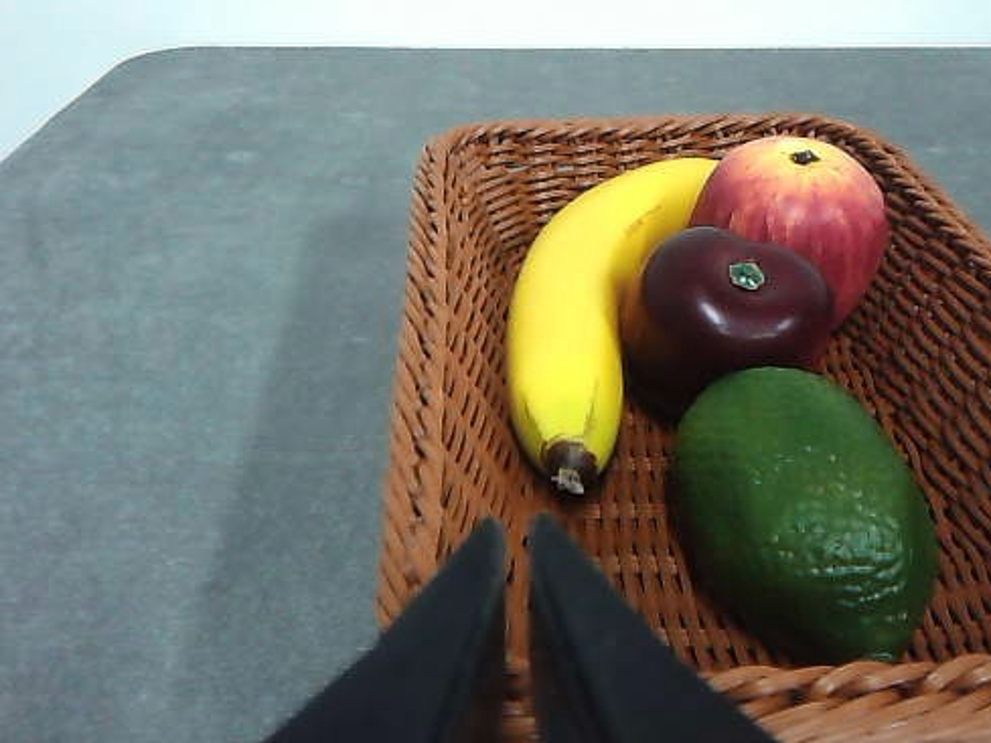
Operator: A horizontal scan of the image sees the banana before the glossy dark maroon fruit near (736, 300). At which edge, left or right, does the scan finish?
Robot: right
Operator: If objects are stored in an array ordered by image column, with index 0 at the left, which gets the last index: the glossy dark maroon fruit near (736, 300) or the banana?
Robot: the glossy dark maroon fruit
